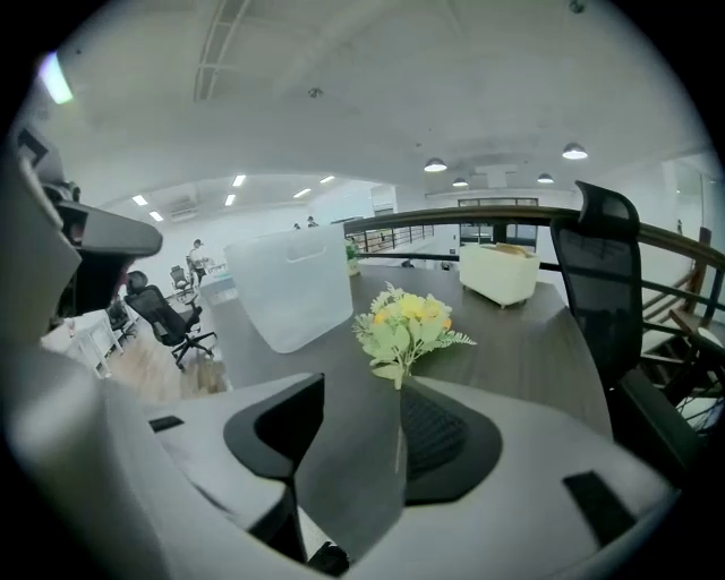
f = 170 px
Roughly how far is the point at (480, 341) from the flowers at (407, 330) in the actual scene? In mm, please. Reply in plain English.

The distance is about 162 mm.

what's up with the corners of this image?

they're blacked out

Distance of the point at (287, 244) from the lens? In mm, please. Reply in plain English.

I'd estimate 272 mm.

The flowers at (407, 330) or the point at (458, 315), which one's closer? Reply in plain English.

Going with the flowers at (407, 330).

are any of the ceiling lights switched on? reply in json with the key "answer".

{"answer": "yes"}

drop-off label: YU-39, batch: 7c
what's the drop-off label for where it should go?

YU-39

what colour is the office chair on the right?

the chair on the right is black.

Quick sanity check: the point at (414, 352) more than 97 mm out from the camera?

yes

